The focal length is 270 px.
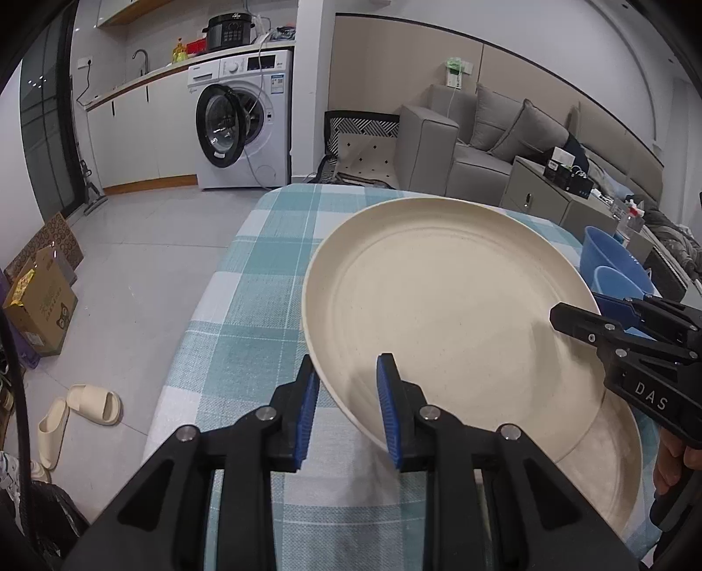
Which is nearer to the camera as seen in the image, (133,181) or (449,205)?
(449,205)

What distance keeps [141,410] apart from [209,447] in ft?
2.516

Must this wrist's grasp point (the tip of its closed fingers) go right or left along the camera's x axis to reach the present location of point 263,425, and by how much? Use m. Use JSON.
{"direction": "left", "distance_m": 0.025}

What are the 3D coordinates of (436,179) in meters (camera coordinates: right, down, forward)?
(0.433, -0.551, 1.198)

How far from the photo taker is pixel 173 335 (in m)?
0.734

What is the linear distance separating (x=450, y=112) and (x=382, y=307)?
1.857 meters

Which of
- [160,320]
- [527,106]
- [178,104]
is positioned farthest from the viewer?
[178,104]

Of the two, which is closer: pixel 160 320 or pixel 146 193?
pixel 160 320

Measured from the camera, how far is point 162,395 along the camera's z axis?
0.562 feet

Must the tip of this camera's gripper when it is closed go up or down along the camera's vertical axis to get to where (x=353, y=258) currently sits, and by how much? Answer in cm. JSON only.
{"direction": "up", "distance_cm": 5.7}

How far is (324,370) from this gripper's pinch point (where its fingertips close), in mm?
17

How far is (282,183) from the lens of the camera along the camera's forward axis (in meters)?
1.457

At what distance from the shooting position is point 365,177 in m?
1.698

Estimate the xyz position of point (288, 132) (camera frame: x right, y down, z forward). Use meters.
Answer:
(-0.333, -0.879, 1.276)

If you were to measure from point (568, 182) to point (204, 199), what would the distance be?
1.801 meters

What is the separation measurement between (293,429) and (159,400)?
175 millimetres

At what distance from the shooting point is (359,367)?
136 mm

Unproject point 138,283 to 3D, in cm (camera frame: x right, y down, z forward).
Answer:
(-88.3, -3.7, 87.9)

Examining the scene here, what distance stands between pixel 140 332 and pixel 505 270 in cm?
101.1

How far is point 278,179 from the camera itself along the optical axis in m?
1.437

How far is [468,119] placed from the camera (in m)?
1.412

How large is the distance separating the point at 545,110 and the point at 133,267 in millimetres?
2896

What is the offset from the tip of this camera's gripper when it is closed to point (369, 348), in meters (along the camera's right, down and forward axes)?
(0.011, -0.004, 0.012)

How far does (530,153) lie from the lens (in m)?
1.163

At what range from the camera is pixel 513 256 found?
0.183 metres

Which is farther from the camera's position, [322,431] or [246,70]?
[246,70]

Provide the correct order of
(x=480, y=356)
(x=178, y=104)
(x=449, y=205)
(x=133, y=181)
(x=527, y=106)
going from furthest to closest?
(x=133, y=181) → (x=178, y=104) → (x=527, y=106) → (x=449, y=205) → (x=480, y=356)
